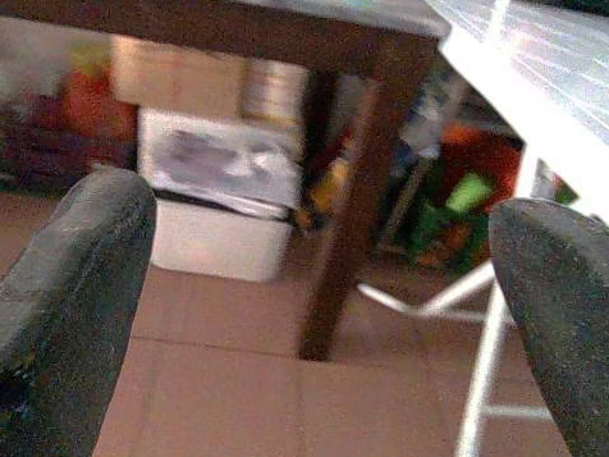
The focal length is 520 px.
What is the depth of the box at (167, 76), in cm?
114.7
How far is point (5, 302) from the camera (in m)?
0.062
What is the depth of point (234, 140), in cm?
117.4
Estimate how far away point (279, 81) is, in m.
1.196
